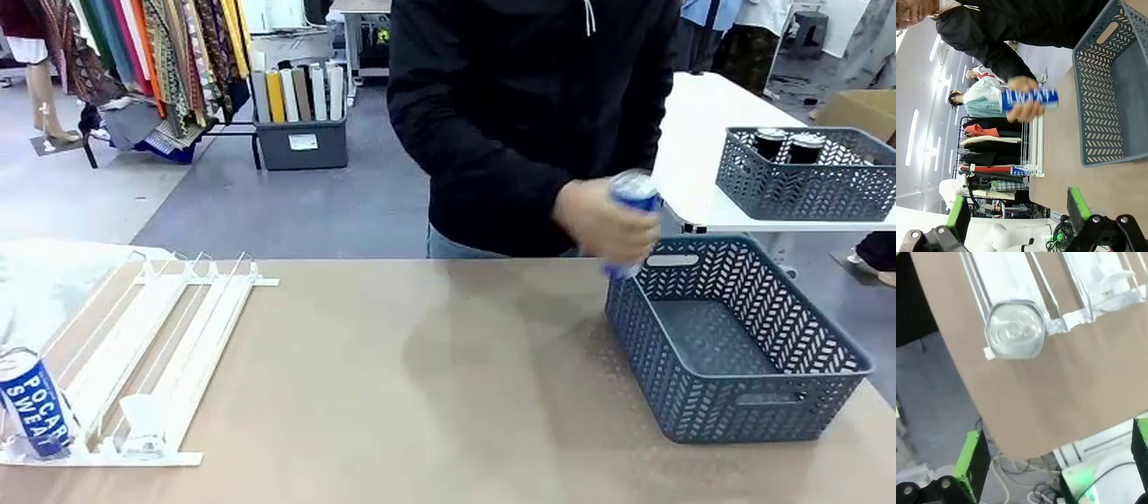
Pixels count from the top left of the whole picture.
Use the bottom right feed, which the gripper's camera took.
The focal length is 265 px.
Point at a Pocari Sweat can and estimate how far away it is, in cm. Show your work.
Position in the image: (1016, 329)
Opposite edges: (985, 329), (1046, 329)
Apparent size = 1046 - 985 = 61 px
Actual size ~ 5.0 cm
Depth = focal length * actual size / apparent size = 265 * 5.0 / 61 = 21.7 cm
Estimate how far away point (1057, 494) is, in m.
1.399
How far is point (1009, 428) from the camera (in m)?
0.375
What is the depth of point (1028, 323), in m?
0.213
